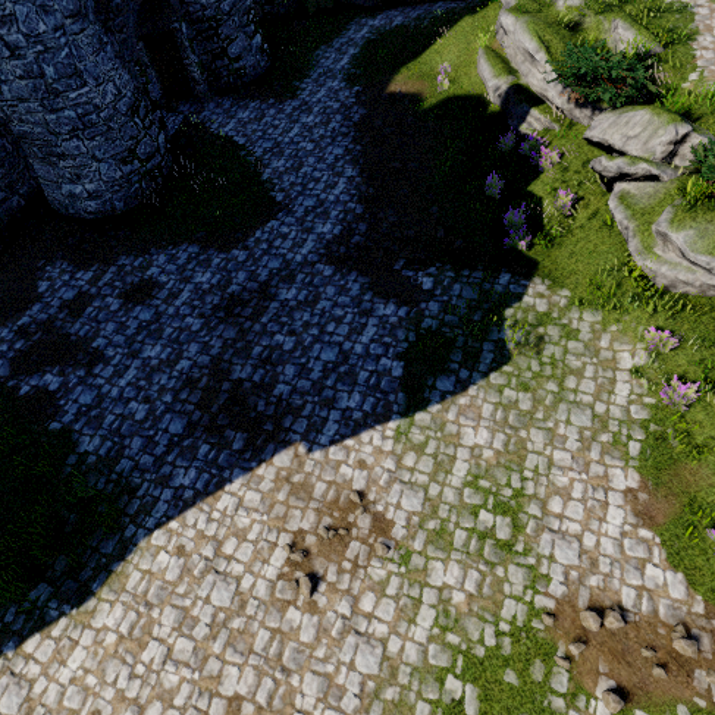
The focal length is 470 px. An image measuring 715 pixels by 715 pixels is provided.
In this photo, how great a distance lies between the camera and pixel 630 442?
9759 millimetres

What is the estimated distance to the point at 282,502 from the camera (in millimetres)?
9284

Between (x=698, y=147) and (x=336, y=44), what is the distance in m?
15.9

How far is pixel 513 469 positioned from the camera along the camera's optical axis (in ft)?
31.3

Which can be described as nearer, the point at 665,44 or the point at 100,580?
the point at 100,580

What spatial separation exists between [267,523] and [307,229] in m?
8.82

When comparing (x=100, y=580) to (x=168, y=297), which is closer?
(x=100, y=580)

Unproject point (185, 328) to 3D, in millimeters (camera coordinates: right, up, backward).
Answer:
(-4691, 792, -12338)

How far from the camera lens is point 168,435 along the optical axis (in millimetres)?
10507

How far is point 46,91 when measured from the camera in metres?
12.3

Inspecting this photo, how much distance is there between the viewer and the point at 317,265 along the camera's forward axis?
1337cm

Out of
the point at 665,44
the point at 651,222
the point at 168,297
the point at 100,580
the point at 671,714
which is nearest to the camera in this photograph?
the point at 671,714

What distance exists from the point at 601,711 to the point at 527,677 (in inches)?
41.4

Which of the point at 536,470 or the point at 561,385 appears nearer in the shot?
the point at 536,470

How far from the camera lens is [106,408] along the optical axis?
11066mm

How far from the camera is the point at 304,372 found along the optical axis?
11.0 m

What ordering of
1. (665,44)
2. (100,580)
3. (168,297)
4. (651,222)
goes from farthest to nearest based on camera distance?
(665,44) > (168,297) > (651,222) > (100,580)

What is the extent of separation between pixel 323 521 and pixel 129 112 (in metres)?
13.8

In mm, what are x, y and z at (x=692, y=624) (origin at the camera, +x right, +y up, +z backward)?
(5302, -4281, -8029)

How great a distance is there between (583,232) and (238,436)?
10260 mm

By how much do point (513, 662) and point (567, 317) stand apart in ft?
24.1

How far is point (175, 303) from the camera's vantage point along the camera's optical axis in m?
12.9

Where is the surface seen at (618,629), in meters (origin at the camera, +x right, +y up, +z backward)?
(4.18, -4.40, -8.01)
